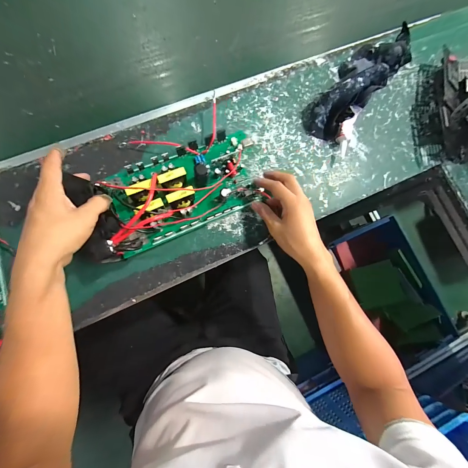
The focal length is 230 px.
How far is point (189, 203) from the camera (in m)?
0.32
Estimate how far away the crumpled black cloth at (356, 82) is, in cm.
41.5
